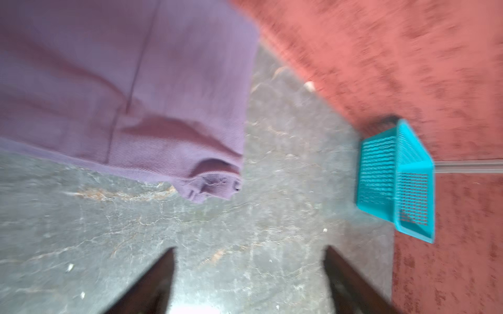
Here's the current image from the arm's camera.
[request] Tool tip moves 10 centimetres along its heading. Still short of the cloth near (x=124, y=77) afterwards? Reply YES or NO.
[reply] YES
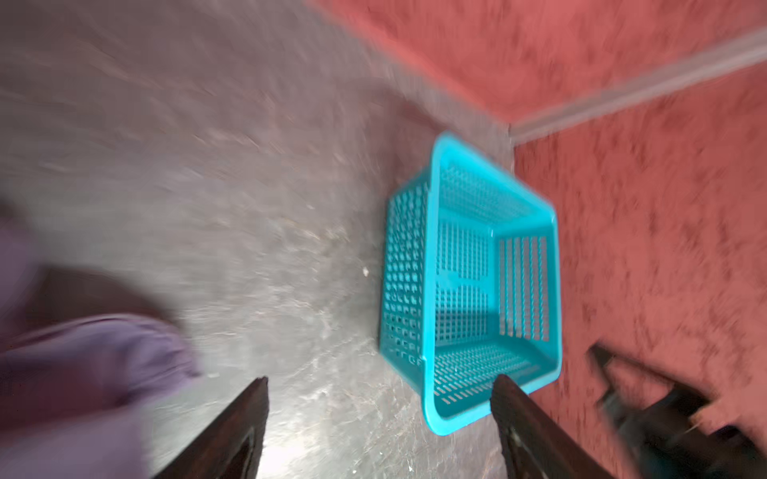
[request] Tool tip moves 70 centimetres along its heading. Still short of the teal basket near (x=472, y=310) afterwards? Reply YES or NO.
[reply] NO
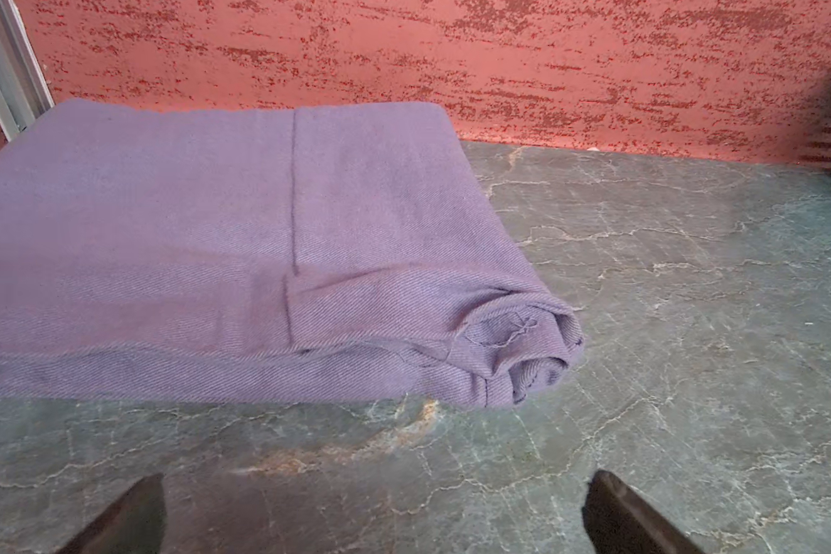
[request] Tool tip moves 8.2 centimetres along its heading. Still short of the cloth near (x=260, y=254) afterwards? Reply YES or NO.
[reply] YES
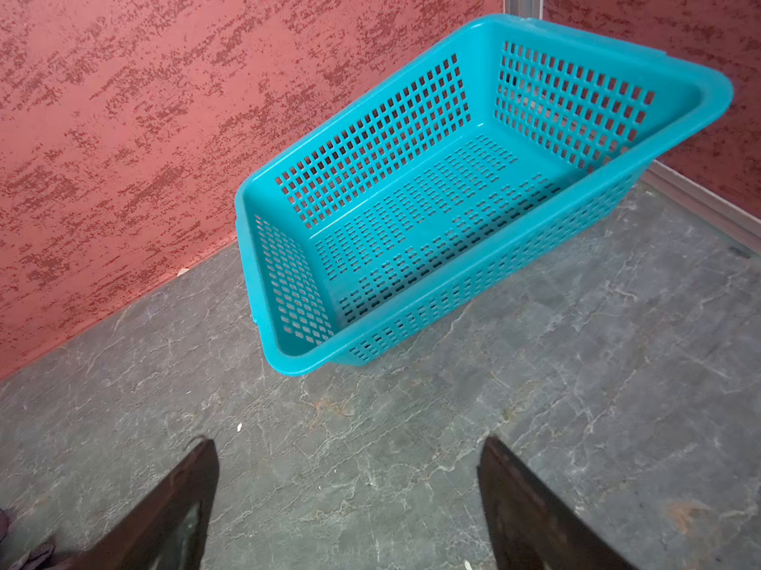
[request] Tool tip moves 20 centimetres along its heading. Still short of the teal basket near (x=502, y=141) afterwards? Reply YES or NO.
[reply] YES
